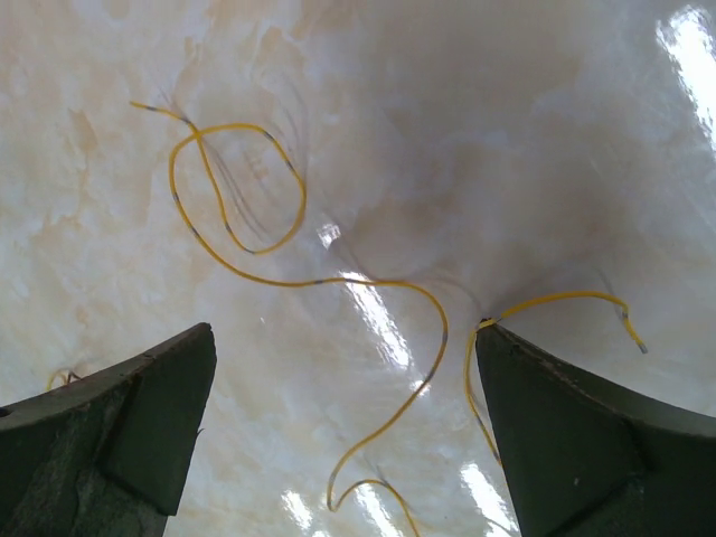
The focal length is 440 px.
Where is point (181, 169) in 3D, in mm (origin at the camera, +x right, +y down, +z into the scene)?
(-75, -44, 186)

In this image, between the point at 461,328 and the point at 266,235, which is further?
the point at 266,235

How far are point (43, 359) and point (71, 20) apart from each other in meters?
0.221

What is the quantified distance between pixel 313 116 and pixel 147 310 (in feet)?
0.467

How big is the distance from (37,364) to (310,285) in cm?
24.3

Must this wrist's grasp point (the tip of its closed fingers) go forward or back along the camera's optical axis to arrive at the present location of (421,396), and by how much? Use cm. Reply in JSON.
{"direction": "forward", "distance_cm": 2.7}

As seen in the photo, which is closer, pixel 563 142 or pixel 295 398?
pixel 563 142

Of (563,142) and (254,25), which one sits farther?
(254,25)

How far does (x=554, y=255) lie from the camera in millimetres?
136

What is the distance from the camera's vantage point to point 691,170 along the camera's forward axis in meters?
0.114

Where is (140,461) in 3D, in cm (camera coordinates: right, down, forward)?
(-4.7, 4.1, 9.5)

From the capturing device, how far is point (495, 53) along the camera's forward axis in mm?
123

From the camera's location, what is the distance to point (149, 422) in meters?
0.098

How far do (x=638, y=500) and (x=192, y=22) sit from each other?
0.188m

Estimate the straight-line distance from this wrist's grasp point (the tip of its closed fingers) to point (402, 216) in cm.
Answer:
4.4

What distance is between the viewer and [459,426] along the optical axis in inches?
6.80

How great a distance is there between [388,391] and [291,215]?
0.268ft

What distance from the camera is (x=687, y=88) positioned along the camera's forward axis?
10.9 cm

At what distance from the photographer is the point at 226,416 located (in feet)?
0.763

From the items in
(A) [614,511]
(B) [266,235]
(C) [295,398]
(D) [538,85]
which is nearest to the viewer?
(A) [614,511]

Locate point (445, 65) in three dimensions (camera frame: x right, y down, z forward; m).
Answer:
(0.026, -0.062, 0.130)

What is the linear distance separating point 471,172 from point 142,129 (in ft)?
0.462

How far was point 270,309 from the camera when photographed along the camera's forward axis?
192mm

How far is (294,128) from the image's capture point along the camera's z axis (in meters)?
0.157

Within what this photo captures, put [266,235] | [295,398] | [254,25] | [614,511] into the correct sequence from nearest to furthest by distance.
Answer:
1. [614,511]
2. [254,25]
3. [266,235]
4. [295,398]

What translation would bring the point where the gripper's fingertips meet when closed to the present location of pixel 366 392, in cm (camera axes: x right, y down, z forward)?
(0.7, 3.1, 3.7)

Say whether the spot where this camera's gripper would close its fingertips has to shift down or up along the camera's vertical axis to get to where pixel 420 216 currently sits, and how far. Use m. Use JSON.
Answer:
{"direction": "up", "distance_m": 0.039}
